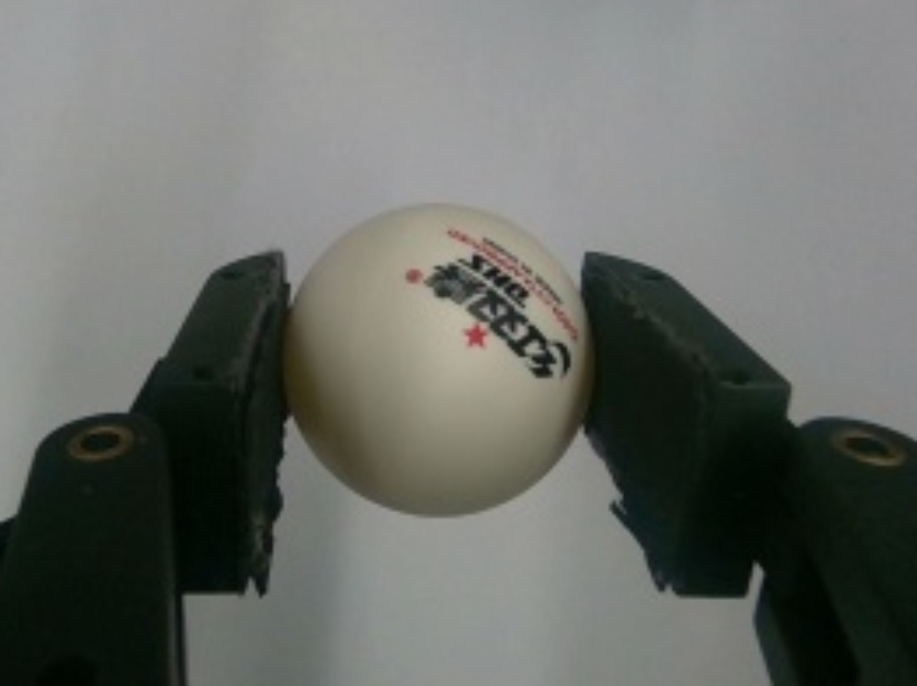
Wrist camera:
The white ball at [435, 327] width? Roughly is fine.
0.03 m
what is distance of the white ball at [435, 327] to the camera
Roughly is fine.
0.07 m
